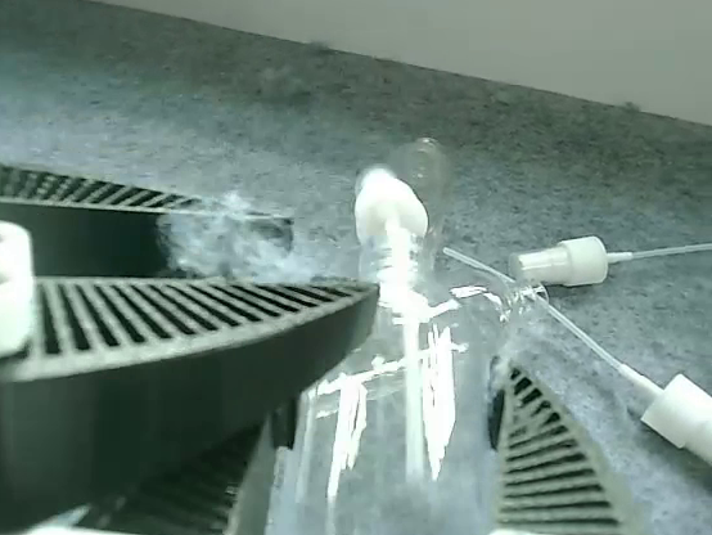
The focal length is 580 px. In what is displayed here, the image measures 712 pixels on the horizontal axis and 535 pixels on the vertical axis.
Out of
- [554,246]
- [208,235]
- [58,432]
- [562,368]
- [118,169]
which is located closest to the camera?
[58,432]

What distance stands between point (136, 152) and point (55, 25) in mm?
250

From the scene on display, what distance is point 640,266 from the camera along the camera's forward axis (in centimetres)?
29.9

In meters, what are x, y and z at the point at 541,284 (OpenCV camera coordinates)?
(0.090, 0.008, 0.281)

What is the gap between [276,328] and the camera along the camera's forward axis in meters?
0.084

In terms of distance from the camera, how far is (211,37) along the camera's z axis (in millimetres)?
505

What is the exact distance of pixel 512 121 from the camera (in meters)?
0.405

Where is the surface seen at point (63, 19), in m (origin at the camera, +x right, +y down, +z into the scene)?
(-0.269, -0.228, 0.533)

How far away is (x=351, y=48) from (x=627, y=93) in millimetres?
219

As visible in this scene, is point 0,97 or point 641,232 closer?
point 641,232

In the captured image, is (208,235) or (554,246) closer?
(208,235)

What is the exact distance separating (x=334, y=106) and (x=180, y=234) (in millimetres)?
322

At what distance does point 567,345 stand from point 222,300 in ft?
0.689

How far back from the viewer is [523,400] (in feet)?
0.347

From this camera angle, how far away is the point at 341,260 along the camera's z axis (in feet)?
0.980

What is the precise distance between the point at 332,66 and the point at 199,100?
0.113m

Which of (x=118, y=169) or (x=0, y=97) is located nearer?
(x=118, y=169)

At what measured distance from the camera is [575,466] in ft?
0.289

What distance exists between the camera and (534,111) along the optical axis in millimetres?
416

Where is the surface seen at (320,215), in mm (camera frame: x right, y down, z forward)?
(-20, -29, 326)

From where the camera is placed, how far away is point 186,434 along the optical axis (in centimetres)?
7.5

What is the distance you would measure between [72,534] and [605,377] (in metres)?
0.226

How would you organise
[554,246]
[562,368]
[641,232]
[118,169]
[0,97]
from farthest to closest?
[0,97] → [118,169] → [641,232] → [554,246] → [562,368]
